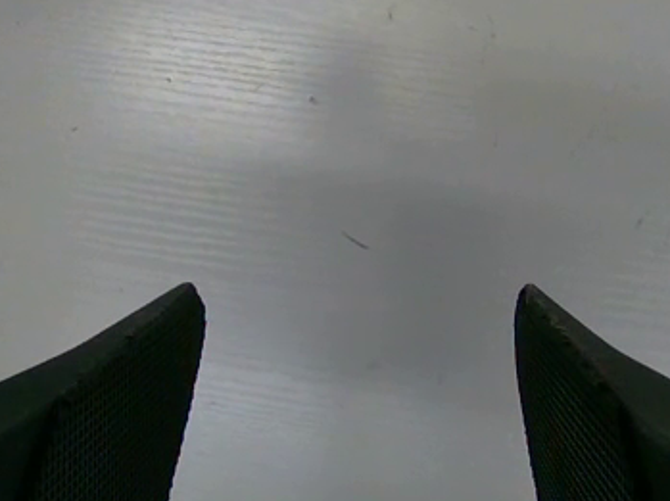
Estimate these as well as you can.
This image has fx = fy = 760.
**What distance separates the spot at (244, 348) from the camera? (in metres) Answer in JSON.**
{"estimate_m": 0.309}

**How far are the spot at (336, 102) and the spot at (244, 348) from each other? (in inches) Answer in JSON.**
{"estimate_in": 4.1}

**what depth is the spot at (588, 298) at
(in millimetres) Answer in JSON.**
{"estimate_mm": 304}

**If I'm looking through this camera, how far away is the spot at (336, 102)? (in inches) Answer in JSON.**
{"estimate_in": 11.4}

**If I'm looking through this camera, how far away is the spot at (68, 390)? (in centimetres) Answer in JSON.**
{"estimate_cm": 9.4}

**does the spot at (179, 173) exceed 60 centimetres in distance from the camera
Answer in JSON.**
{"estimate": false}

